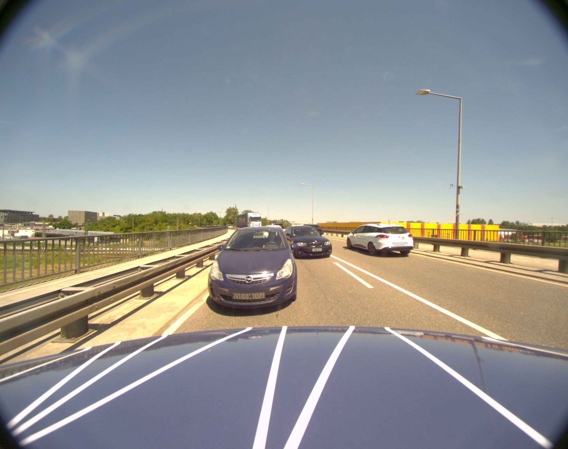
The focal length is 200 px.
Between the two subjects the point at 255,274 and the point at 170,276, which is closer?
the point at 255,274

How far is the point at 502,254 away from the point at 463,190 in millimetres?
6344

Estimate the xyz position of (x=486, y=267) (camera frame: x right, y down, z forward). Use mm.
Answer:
(6592, 1346, 6538)

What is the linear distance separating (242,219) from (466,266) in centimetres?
4687

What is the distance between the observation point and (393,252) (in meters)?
7.78

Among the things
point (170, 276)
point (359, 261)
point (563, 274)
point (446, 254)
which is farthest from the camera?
point (446, 254)

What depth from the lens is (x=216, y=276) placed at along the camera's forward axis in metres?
3.44

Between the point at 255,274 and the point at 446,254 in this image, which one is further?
the point at 446,254

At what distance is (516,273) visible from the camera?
581 centimetres

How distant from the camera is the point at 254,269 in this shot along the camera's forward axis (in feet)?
11.7

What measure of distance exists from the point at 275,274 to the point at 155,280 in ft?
7.18

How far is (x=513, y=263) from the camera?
7065 millimetres

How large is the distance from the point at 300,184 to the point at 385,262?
2927 centimetres

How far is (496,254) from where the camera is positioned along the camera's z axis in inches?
255

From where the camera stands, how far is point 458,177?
1123 cm

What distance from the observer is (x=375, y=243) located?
858 cm

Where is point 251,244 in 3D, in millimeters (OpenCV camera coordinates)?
(-960, 498, 5602)

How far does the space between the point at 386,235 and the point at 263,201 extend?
5785cm

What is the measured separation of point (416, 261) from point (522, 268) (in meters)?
2.87

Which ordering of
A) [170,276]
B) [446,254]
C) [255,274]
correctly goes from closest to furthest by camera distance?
[255,274], [170,276], [446,254]

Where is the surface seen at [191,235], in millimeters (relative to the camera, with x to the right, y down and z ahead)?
(-5889, 548, 12497)

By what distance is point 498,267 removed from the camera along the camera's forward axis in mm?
6569

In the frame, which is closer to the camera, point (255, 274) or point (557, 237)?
point (255, 274)
